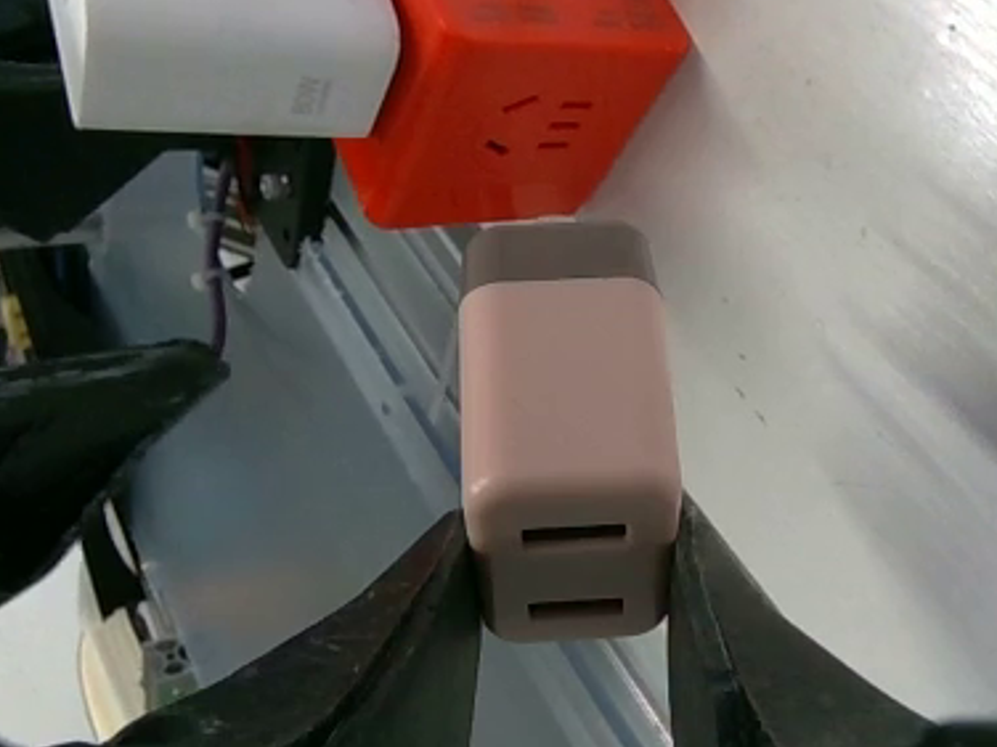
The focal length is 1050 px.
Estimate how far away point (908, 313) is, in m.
0.189
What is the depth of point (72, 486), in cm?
23.5
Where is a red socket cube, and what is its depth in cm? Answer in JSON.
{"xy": [513, 30], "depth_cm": 19.9}
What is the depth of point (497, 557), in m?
0.124
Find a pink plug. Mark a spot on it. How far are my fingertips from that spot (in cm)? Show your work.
Where the fingertips would meet: pixel (575, 537), depth ≈ 14.9 cm
Pink plug: pixel (571, 441), depth ≈ 12.2 cm
Forward = object depth − fingertip depth = 12.2 − 14.9 = -2.7 cm
Right of the fingertips ≈ 0.1 cm
Down from the fingertips ≈ -1.5 cm
Straight-line distance = √(forward² + right² + down²) = √((-2.7)² + 0.1² + (-1.5)²) = 3.1 cm
